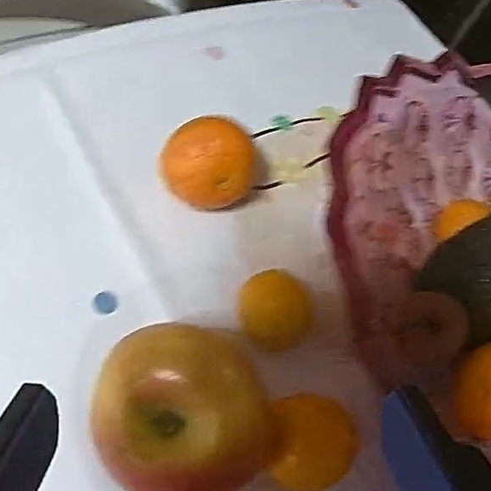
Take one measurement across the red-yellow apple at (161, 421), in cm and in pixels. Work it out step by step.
Real span ≈ 5.9 cm
Edges: (97, 449), (258, 381)
Span in pixels = sqrt((258 - 97)^2 + (449 - 381)^2) = 175 px
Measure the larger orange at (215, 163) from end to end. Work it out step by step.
Real span ≈ 4.3 cm
Edges: (161, 154), (254, 170)
Span in pixels = sqrt((254 - 161)^2 + (170 - 154)^2) = 94 px
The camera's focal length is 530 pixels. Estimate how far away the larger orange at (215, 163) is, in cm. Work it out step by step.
Distance = focal length * real span / span in pixels = 530 * 4.3 / 94 = 24.2 cm
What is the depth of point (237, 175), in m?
0.24
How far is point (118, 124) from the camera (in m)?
0.27
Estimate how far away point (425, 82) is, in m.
0.26
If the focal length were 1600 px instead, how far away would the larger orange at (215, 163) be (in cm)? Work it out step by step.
Distance = focal length * real span / span in pixels = 1600 * 4.3 / 94 = 73.2 cm
